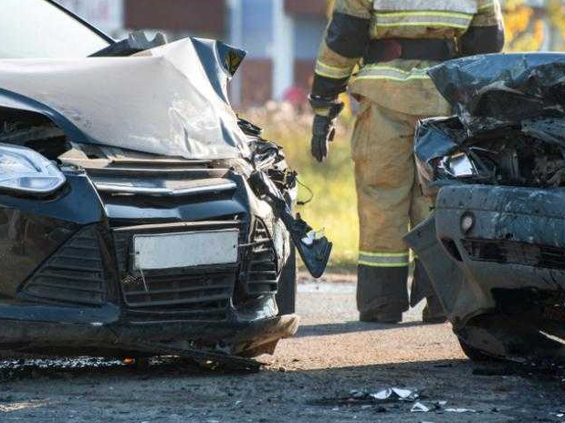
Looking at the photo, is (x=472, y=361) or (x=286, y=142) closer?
(x=472, y=361)

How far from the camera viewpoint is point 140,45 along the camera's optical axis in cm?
1320

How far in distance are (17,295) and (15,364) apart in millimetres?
1793

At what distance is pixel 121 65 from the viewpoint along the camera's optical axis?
12427mm

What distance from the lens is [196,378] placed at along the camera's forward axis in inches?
455

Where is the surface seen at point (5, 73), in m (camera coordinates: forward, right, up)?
(11.61, -1.00, 0.50)

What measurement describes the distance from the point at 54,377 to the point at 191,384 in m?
0.63

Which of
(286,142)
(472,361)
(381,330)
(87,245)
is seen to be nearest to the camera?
(87,245)

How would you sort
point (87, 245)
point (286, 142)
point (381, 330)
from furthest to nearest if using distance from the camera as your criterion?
point (286, 142) > point (381, 330) > point (87, 245)

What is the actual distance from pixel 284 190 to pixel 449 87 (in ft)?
2.77

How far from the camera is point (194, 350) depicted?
444 inches

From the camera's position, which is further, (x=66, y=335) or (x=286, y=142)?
(x=286, y=142)

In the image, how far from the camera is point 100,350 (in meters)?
11.2

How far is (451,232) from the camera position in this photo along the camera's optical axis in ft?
38.0

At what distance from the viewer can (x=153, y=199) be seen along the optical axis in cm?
1101

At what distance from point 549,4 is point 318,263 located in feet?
135

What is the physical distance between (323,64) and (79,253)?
557 cm

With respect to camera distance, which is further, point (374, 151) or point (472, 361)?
point (374, 151)

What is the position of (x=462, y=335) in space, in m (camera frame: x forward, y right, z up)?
(12.56, 0.70, -0.49)

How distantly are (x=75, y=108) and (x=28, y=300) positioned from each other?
0.95 meters

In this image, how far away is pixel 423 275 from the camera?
49.0 feet

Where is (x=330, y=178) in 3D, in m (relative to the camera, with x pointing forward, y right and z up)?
(36.37, 0.55, 0.38)

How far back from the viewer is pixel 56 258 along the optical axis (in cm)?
1067
